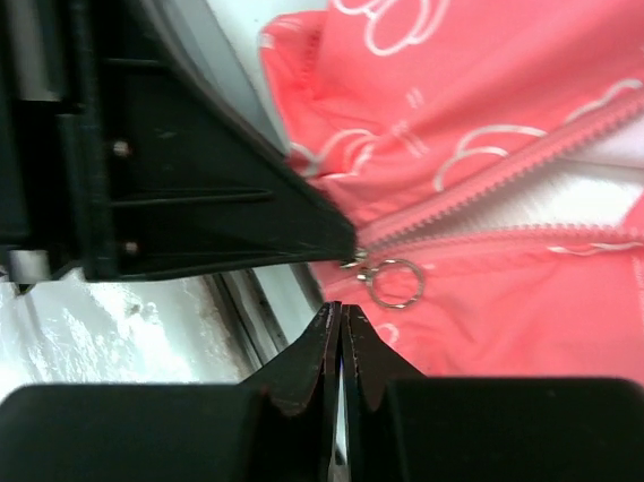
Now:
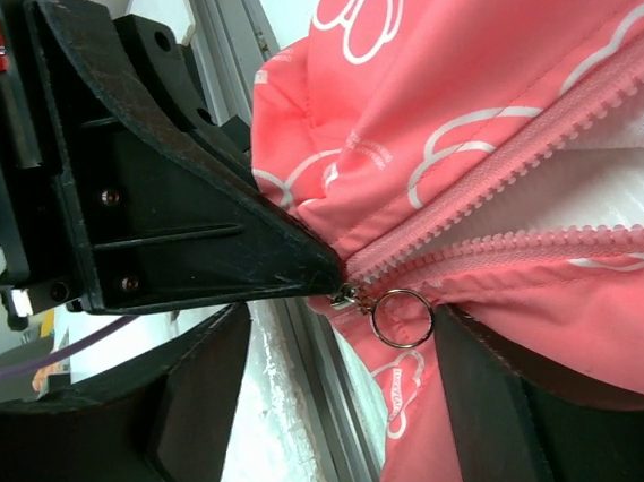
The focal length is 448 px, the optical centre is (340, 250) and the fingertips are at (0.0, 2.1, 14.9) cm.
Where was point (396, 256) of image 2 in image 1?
[409, 227]
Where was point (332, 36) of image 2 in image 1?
[354, 22]
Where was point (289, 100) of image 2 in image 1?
[290, 69]
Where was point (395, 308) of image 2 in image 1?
[388, 274]
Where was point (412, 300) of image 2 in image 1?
[404, 268]
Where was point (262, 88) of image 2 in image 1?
[268, 53]
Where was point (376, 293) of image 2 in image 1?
[377, 260]
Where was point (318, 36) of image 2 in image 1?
[339, 18]
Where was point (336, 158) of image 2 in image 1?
[372, 141]
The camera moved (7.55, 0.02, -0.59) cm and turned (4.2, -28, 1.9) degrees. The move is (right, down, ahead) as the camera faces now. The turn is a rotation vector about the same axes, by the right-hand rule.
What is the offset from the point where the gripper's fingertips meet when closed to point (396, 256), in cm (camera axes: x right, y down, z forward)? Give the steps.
In image 1: (409, 227)
Lens distortion: small
With the camera's turn undone = (409, 227) rotated by (-4.2, 28, -1.9) degrees = (674, 252)
Parallax in x = 674 - 396 = 278 px
Pixels from centre = 674 - 340 = 334 px
Depth = (focal length * move right - pixels from centre * move ahead) / parallax = (448 * 7.55 - 334 * (-0.59)) / 278 = (3382.4 - (-197.06)) / 278 = 3579.46 / 278 = 12.9 cm
Right of the camera = (x - centre x) * depth / focal length = (396 - 340) * 12.9 / 448 = 1.6 cm
Down from the camera = (y - centre y) * depth / focal length = (256 - 250) * 12.9 / 448 = 0.2 cm
From the fingertips = (right, down, depth) - fingertips = (1.6, 0.2, 12.9) - (0.0, 2.1, 14.9) = (1.6, -1.9, -2.0) cm
Is that point where the fingertips would close? no
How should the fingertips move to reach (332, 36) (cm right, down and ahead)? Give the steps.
In image 1: (354, 22)
Lens distortion: small
With the camera's turn undone = (354, 22) rotated by (-4.2, 28, -1.9) degrees = (583, 29)
Parallax in x = 583 - 332 = 251 px
Pixels from centre = 583 - 340 = 243 px
Depth = (focal length * move right - pixels from centre * move ahead) / parallax = (448 * 7.55 - 243 * (-0.59)) / 251 = (3382.4 - (-143.37)) / 251 = 3525.77 / 251 = 14.0 cm
Right of the camera = (x - centre x) * depth / focal length = (332 - 340) * 14.0 / 448 = -0.2 cm
Down from the camera = (y - centre y) * depth / focal length = (36 - 250) * 14.0 / 448 = -6.7 cm
From the fingertips = (right, down, depth) - fingertips = (-0.2, -6.7, 14.0) - (0.0, 2.1, 14.9) = (-0.2, -8.8, -0.9) cm
Is that point where the fingertips would close? no
